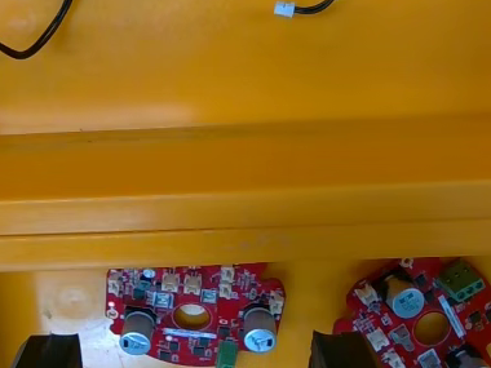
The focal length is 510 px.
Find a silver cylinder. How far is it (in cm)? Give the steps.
Location: (260, 331)
Opposite edges: (244, 330), (275, 330)
Size in pixels = 275 - 244 = 31 px
Real size ≈ 1.5 cm
Depth = focal length * real size / size in pixels = 510 * 1.5 / 31 = 24.7 cm
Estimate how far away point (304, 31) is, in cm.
23.1
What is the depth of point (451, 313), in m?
0.26
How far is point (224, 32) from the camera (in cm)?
23.3
